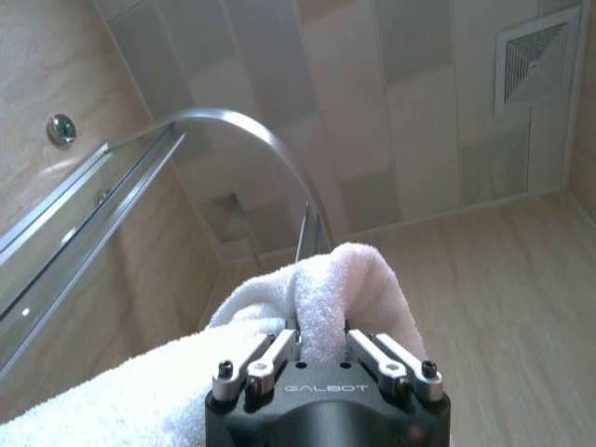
Operator: Tell me if pixel [469, 54] is nearer to the camera than 3 m. True or false?
Robot: true
Operator: Tell me if pixel [391, 162] is nearer to the camera than 3.2 m. True or false?
Robot: true
Operator: Tell me if pixel [209, 155] is nearer to the camera than 0.7 m. True or false?
Robot: false
Operator: Tell me if pixel [366, 101] is nearer to the camera than 0.78 m. True or false?
Robot: false
Operator: Tell me if pixel [469, 357] is nearer to the camera than 0.79 m. True or false?
Robot: false
Operator: Tell me if pixel [488, 362] is nearer to the camera than 0.7 m. True or false?
Robot: false
